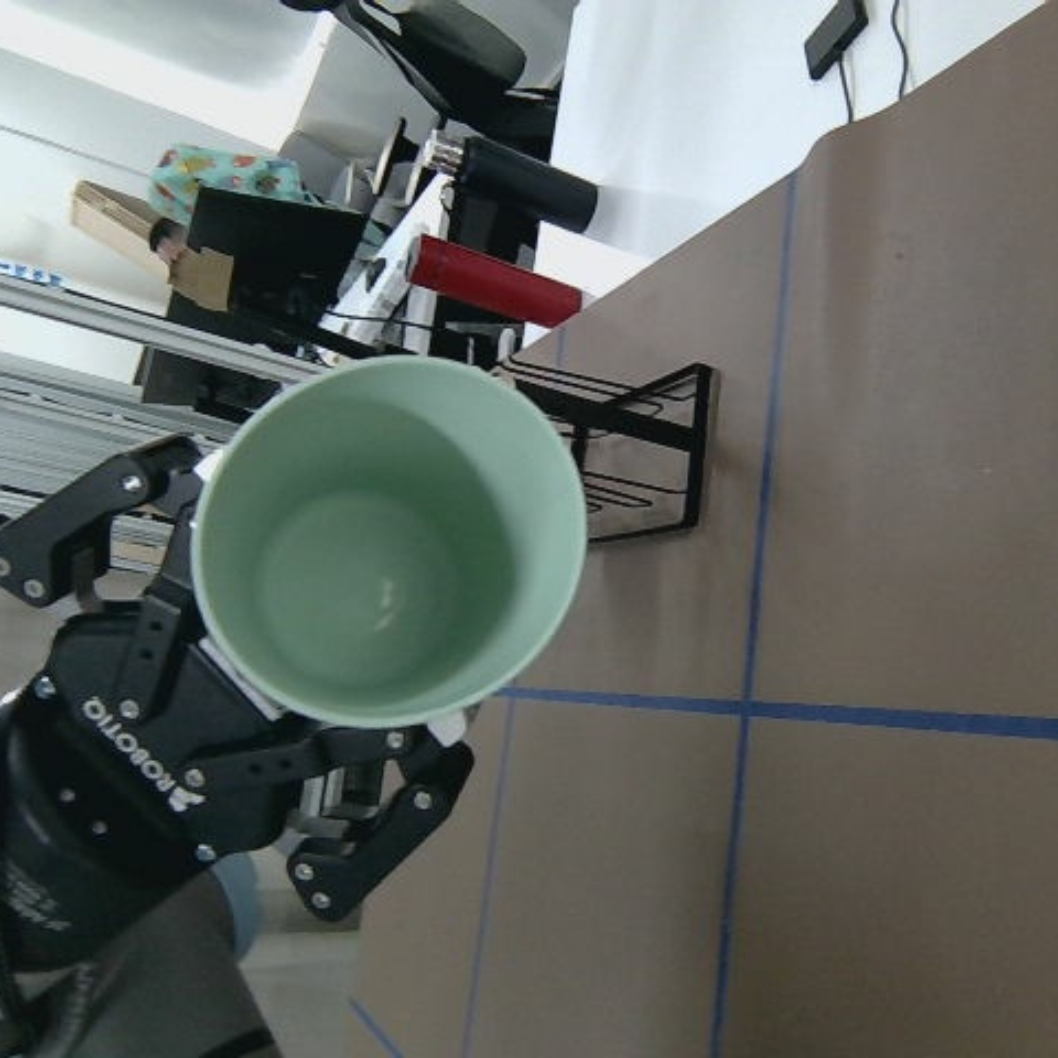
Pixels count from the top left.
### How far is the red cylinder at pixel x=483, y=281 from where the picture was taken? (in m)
1.294 metres

